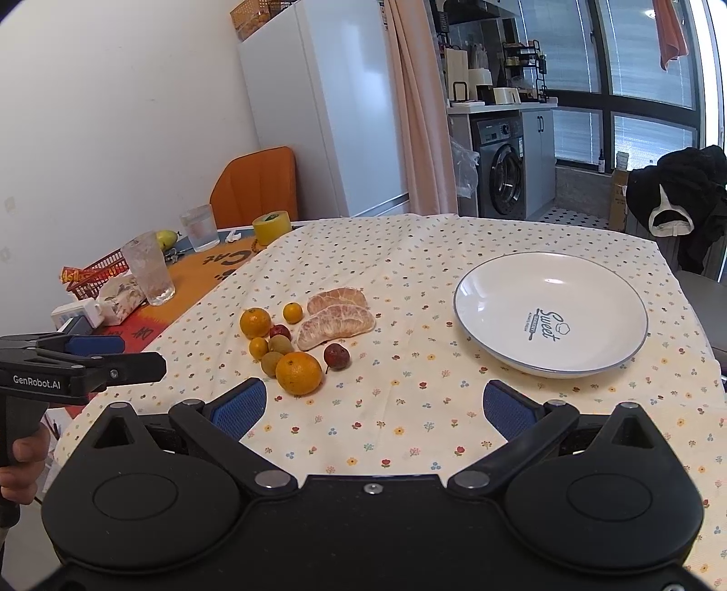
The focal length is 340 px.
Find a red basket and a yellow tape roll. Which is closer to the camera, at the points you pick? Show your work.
Red basket: at (112, 265), depth ≈ 58.8 cm
Yellow tape roll: at (268, 226), depth ≈ 66.1 cm
Compare the depths: 58.8 < 66.1
Closer to the camera: red basket
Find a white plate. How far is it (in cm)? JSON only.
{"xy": [551, 314], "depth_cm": 33.3}
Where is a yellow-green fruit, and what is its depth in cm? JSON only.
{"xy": [271, 358], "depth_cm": 32.9}
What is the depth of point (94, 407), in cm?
31.7
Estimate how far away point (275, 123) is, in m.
1.188
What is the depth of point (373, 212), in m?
1.252
